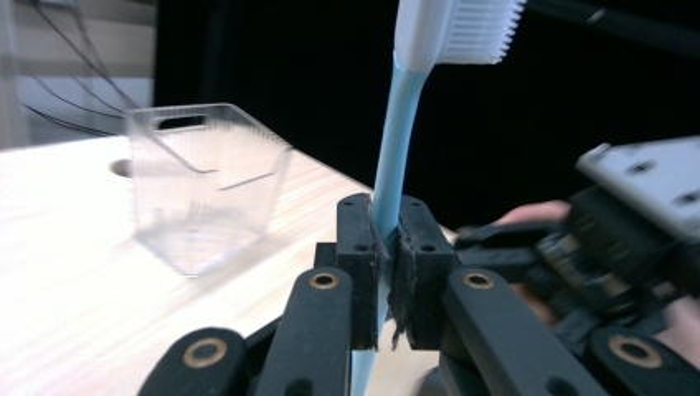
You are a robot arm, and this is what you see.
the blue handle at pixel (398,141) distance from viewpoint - 82 millimeters
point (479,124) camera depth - 844 millimeters
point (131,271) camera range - 287 millimeters
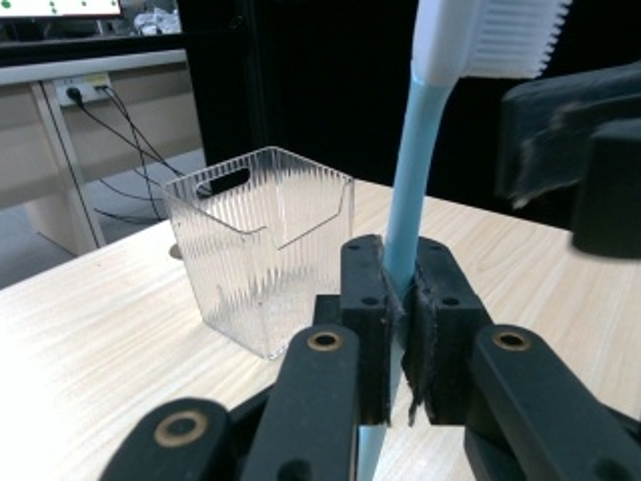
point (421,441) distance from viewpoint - 245 millimeters
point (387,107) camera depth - 1059 millimeters
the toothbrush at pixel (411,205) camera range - 84 millimeters
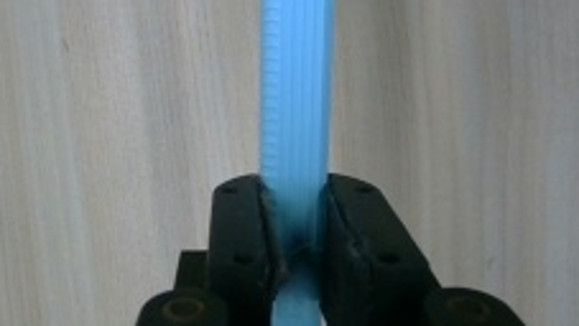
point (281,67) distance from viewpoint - 80 millimeters
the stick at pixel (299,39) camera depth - 80 millimeters
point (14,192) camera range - 185 millimeters
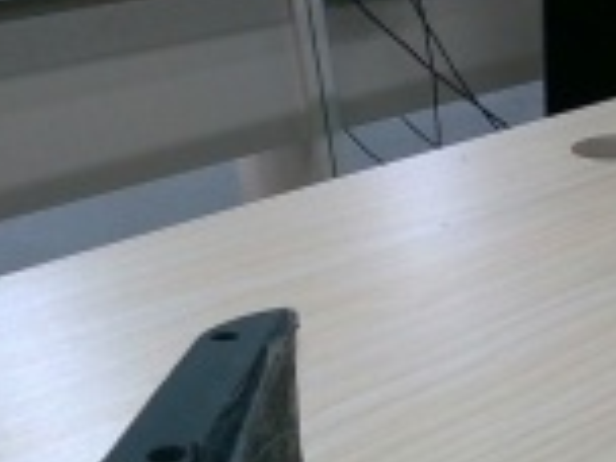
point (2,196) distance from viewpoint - 1521 millimeters
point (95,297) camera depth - 431 millimeters
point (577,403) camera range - 285 millimeters
